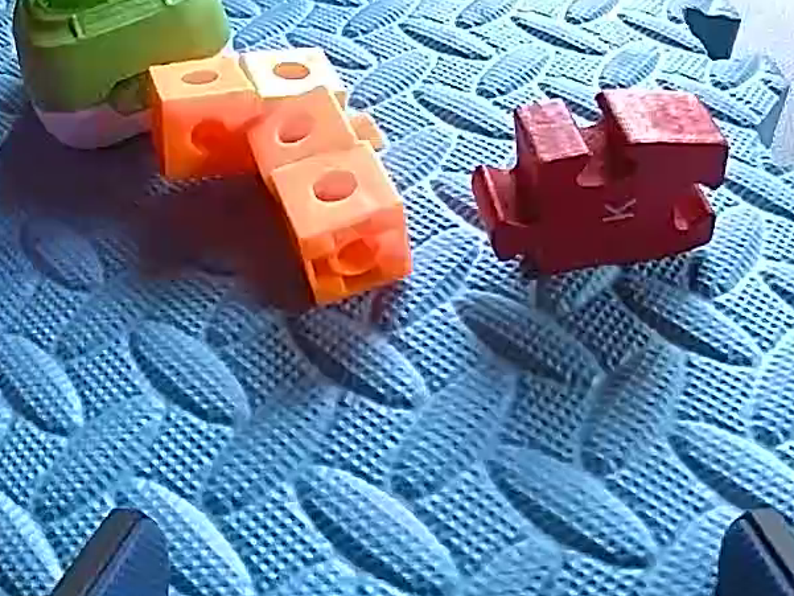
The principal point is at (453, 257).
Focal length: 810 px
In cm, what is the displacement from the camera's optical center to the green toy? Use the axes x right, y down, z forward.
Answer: (-7.0, -6.1, 16.3)
